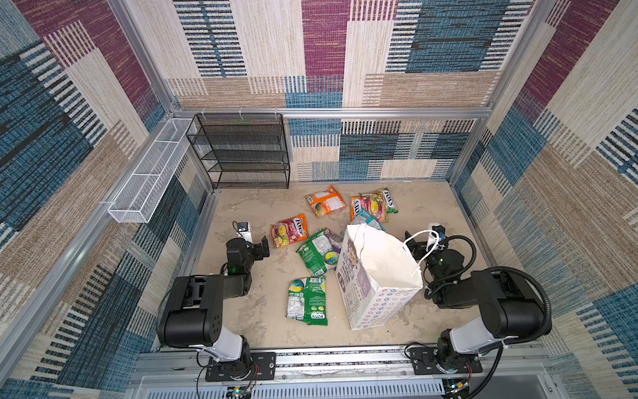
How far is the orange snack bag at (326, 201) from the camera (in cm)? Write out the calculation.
Endpoints: (312, 207), (340, 195)
Real size ≈ 14.1 cm
Size in pixels = √((340 − 312)² + (207 − 195)²) = 30 px
Focal length ≈ 250 px
Distance from the camera = focal length × real size ÷ size in pixels = 250 × 14.1 ÷ 30 = 117.5 cm
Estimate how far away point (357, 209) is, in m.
1.09
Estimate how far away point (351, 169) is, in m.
1.24
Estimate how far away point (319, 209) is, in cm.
110.0
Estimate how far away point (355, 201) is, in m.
1.12
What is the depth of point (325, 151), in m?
1.15
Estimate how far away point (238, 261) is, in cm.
73.0
